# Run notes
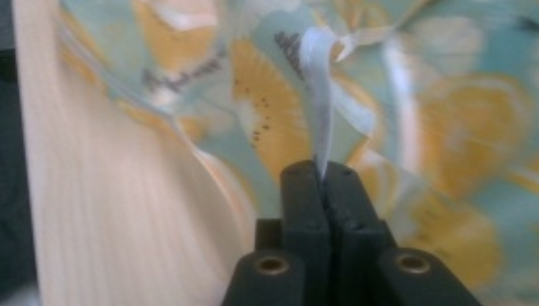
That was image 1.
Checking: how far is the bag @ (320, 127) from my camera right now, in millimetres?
That's 110mm.
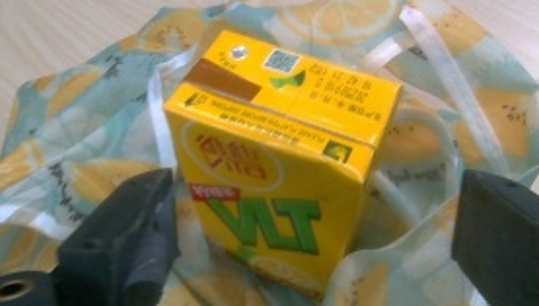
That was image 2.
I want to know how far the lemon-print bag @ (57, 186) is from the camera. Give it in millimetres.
About 157mm from the camera.
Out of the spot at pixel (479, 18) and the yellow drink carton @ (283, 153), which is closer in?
It's the yellow drink carton @ (283, 153).
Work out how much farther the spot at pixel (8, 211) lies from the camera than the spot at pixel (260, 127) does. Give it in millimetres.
37mm.
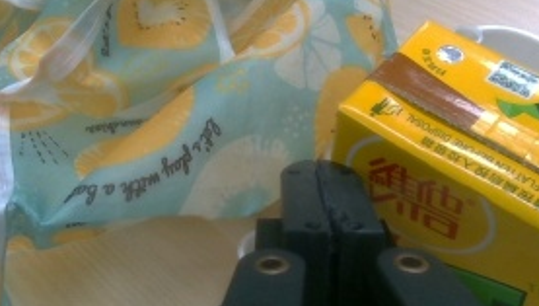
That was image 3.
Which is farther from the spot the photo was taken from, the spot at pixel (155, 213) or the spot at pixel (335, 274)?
The farther one is the spot at pixel (155, 213).
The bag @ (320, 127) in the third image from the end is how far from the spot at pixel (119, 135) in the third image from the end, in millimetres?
Estimated: 81mm.
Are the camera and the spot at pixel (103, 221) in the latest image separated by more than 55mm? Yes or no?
yes
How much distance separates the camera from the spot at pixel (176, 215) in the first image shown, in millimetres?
Looks like 143mm.
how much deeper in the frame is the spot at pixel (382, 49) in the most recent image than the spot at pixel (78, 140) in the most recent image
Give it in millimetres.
47mm more distance.
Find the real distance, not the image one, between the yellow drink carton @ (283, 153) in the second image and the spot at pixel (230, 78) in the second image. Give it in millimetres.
Around 31mm.
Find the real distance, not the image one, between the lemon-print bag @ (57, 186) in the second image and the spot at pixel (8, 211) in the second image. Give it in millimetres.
~21mm
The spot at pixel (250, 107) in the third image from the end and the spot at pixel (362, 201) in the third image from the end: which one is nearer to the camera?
That would be the spot at pixel (362, 201) in the third image from the end.
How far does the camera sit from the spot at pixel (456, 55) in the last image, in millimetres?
110mm, roughly.
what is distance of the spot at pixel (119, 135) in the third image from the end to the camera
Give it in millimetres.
That's 155mm.
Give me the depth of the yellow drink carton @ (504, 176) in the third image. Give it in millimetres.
I'd estimate 91mm.
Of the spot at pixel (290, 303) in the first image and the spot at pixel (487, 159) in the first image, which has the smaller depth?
Going with the spot at pixel (290, 303) in the first image.
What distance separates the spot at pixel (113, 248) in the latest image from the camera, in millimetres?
Its depth is about 190mm.
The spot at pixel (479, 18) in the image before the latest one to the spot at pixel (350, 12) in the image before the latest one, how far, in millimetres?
~207mm
